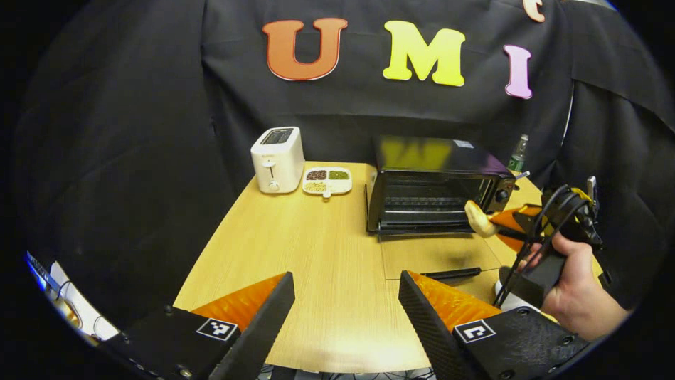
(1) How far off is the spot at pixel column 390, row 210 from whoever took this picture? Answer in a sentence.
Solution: The spot at pixel column 390, row 210 sits 504 millimetres from the camera.
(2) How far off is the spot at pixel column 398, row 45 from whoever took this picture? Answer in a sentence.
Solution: The spot at pixel column 398, row 45 sits 638 millimetres from the camera.
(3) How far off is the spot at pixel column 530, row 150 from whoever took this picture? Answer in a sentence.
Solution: The spot at pixel column 530, row 150 sits 783 millimetres from the camera.
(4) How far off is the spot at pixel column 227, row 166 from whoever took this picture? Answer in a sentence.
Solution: The spot at pixel column 227, row 166 sits 854 millimetres from the camera.
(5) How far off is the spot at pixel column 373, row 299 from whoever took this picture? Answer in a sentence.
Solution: The spot at pixel column 373, row 299 sits 363 millimetres from the camera.
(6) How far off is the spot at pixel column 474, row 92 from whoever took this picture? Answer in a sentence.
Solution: The spot at pixel column 474, row 92 sits 697 millimetres from the camera.
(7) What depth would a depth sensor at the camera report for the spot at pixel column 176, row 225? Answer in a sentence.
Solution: From where the picture was taken, the spot at pixel column 176, row 225 is about 656 millimetres away.
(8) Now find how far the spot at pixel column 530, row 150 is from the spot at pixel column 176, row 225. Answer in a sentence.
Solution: Measured point to point, the spot at pixel column 176, row 225 and the spot at pixel column 530, row 150 are 1547 millimetres apart.
